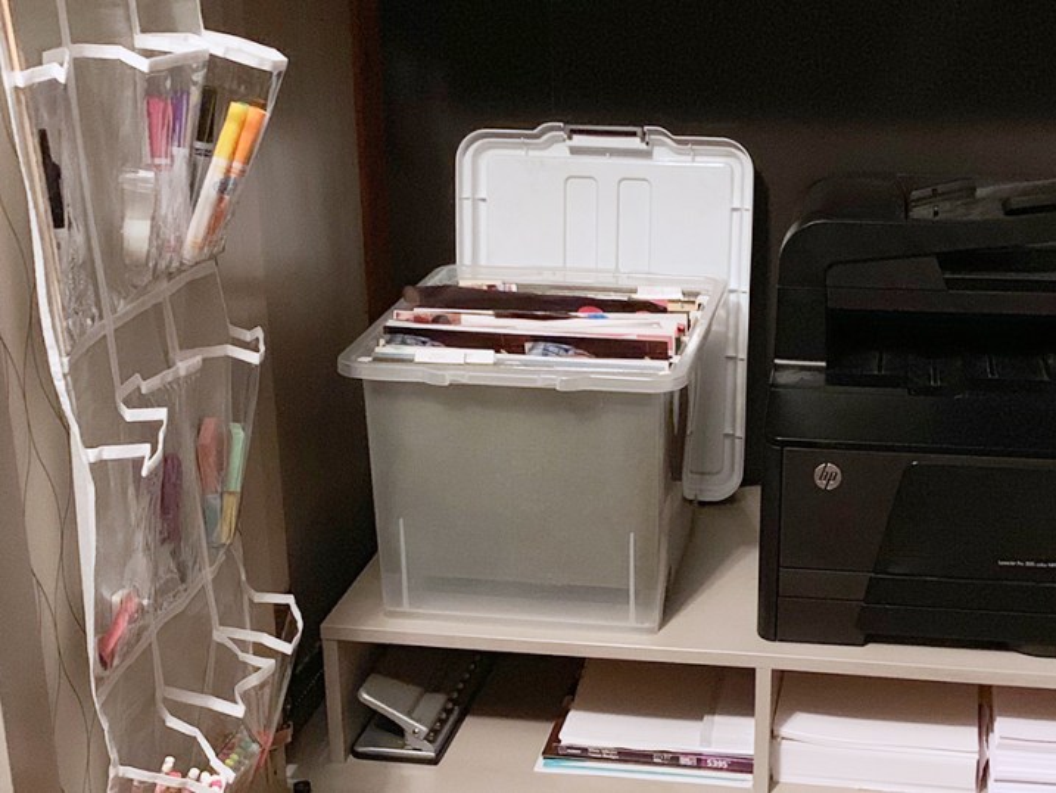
(1) Checking: how far is the bin lid at (628,236) from my camera right now? A rough figure will do. Answer in a sentence.
Solution: The bin lid at (628,236) appears at a camera distance of 217 centimeters.
(2) the depth at the highlighter at (214,179)? A rough figure will do. Answer in a sentence.
Solution: From the lens, the highlighter at (214,179) is about 159 centimeters away.
(3) How far does the camera sit from the spot at pixel (206,528)? A rough figure will do. Answer in a sentence.
Solution: The estimated depth of the spot at pixel (206,528) from the camera is 169 centimeters.
